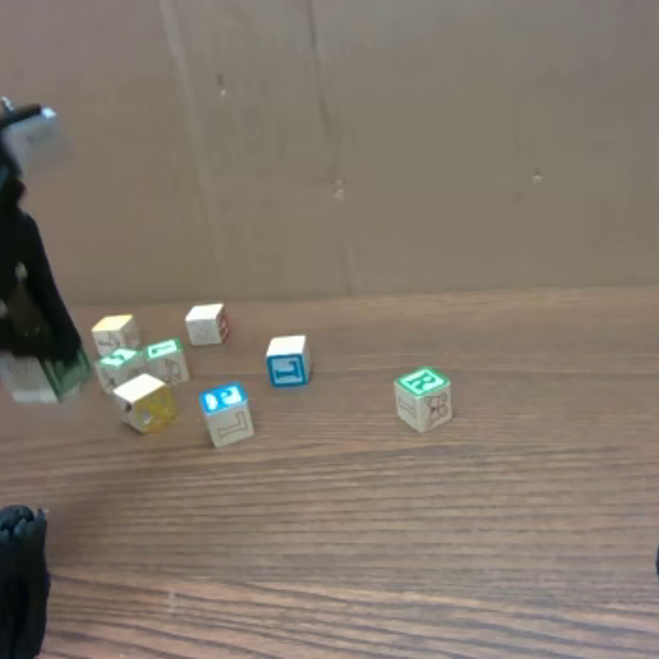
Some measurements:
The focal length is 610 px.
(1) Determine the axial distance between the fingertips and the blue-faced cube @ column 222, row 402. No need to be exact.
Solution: approx. 0.30 metres
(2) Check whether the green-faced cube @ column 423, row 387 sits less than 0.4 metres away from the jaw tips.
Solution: yes
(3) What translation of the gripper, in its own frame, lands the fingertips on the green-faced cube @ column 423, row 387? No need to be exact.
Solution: right: 0.03 metres, down: 0.14 metres and forward: 0.29 metres
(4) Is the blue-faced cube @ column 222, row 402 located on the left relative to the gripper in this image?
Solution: yes
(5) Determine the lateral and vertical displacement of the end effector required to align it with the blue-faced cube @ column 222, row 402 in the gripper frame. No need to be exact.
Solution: left: 0.11 metres and down: 0.16 metres
